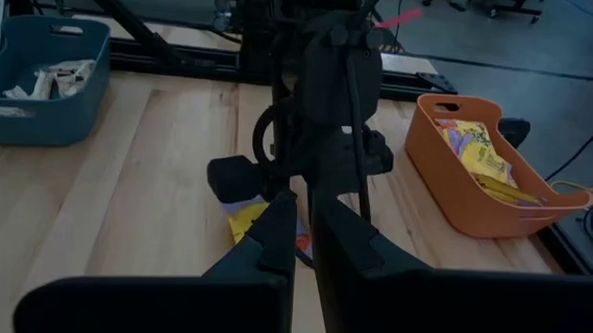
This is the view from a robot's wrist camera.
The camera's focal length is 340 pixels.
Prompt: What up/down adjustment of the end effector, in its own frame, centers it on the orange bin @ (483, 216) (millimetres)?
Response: down by 149

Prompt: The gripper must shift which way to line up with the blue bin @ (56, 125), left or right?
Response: left

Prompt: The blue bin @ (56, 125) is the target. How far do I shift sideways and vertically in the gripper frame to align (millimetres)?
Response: left by 249, down by 56

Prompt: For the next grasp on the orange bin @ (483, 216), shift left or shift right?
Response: right

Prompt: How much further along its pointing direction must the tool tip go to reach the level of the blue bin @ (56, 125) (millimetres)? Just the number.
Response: 275

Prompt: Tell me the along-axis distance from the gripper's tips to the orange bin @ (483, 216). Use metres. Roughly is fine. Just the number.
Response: 0.23

